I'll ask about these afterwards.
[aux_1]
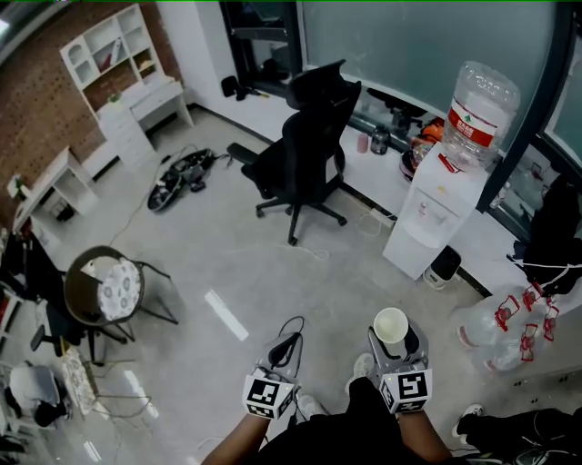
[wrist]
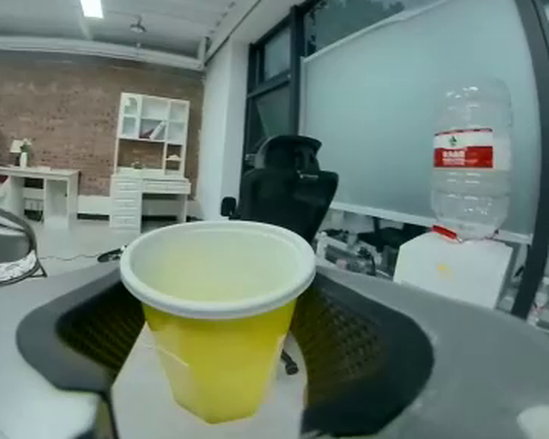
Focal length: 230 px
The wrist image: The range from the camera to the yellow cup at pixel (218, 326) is 0.07 m.
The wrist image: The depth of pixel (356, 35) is 1.26 m.
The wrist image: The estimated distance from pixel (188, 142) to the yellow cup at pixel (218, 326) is 3.29 m.
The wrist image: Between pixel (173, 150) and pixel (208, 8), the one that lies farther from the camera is pixel (173, 150).
